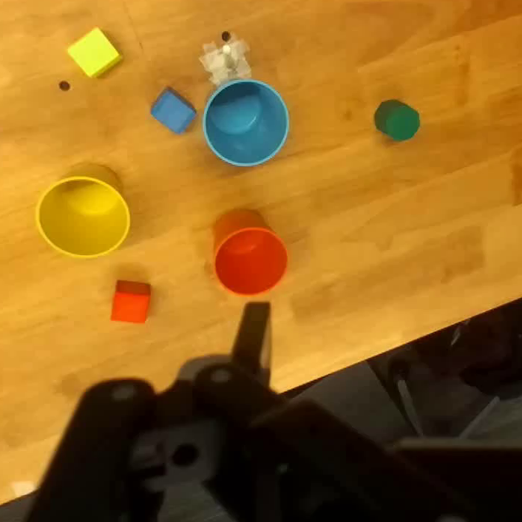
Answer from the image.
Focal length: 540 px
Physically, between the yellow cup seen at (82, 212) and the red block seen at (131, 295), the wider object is the yellow cup.
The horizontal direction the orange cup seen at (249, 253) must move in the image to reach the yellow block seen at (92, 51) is left.
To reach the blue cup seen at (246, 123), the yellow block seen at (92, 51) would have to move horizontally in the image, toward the right.
